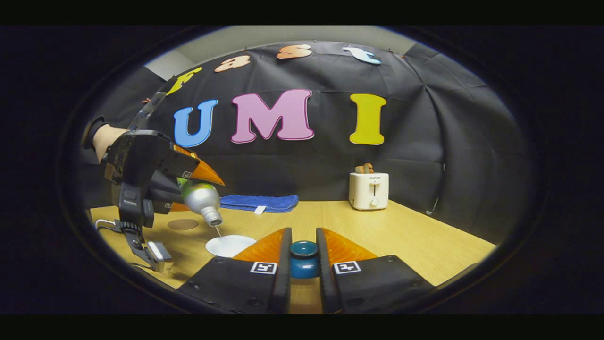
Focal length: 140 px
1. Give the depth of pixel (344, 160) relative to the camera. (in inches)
24.0 in.
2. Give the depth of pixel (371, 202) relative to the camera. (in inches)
18.1 in.
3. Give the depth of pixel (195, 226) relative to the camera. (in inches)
11.3 in.
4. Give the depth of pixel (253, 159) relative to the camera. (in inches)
24.4 in.
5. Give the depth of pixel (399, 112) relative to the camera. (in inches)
19.3 in.
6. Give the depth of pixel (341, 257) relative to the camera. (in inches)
3.3 in.
